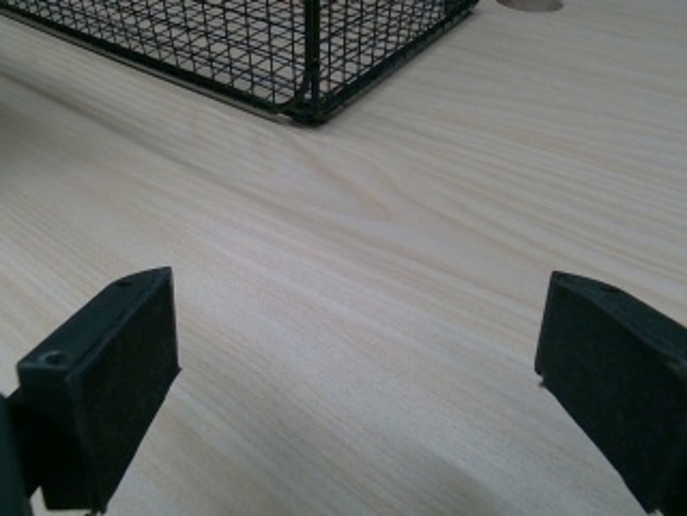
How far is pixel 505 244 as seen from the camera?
0.580 feet

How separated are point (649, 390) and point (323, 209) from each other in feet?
0.441

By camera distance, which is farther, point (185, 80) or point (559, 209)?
point (185, 80)

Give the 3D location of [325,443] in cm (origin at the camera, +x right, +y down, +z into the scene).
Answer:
(-0.5, 4.9, 12.2)

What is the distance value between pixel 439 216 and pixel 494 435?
87 mm

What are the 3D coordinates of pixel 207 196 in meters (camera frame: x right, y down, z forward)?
(-0.056, -0.025, 0.189)

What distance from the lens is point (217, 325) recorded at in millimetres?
146

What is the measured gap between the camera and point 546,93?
0.844 feet

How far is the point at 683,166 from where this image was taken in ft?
0.705

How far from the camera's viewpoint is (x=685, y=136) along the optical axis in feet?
0.760

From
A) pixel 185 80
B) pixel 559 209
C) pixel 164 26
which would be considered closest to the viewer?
pixel 559 209

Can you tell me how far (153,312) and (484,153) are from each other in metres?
0.177

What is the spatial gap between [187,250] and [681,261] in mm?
177

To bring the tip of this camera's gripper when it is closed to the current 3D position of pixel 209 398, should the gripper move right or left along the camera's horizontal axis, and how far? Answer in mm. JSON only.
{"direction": "left", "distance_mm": 39}

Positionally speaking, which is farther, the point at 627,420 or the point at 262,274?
the point at 262,274

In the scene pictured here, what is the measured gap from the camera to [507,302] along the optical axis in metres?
0.158

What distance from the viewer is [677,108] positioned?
250mm

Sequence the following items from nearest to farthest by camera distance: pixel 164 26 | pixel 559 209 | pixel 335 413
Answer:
pixel 335 413 < pixel 559 209 < pixel 164 26

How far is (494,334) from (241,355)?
0.078 metres

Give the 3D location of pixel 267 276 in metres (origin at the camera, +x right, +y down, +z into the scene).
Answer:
(-0.027, 0.006, 0.161)

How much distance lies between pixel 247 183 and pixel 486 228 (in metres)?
0.098

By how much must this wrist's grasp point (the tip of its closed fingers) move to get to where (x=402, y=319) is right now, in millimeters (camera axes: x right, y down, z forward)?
(18, 13, 38)

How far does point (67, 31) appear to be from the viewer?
289mm

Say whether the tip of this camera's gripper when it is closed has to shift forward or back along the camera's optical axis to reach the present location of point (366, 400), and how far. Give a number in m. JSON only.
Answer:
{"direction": "forward", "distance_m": 0.018}

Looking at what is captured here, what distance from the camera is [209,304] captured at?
0.497 feet

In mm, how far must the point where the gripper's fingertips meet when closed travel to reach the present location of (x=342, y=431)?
41

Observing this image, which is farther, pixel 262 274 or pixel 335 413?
pixel 262 274
